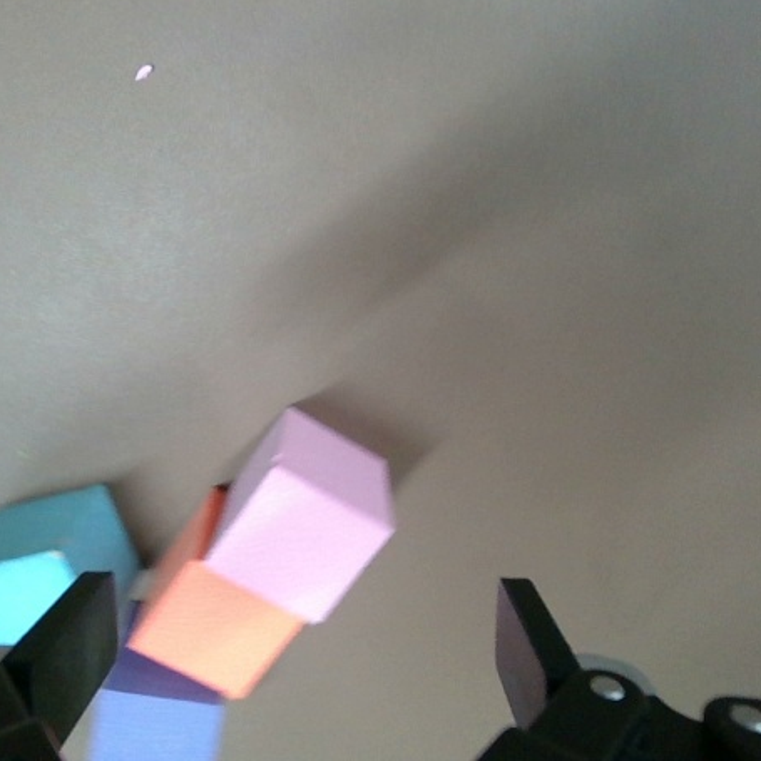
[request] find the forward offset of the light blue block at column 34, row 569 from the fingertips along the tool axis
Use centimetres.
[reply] approximately 12 cm
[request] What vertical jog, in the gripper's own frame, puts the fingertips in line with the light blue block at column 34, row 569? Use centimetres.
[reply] down by 4 cm
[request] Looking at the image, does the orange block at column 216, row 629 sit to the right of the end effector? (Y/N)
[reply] N
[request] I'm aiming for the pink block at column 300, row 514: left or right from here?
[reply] left
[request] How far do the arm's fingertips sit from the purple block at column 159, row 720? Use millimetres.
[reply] approximately 203 mm
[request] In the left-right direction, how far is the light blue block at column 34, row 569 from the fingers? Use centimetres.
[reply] left by 13 cm
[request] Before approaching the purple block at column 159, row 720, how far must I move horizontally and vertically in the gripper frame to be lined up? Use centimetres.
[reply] left by 8 cm and down by 12 cm
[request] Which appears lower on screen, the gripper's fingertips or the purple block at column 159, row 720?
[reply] the purple block at column 159, row 720
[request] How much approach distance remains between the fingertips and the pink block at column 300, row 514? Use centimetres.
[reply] approximately 11 cm
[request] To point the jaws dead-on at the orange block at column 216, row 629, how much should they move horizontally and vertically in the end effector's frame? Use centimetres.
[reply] left by 5 cm and down by 7 cm
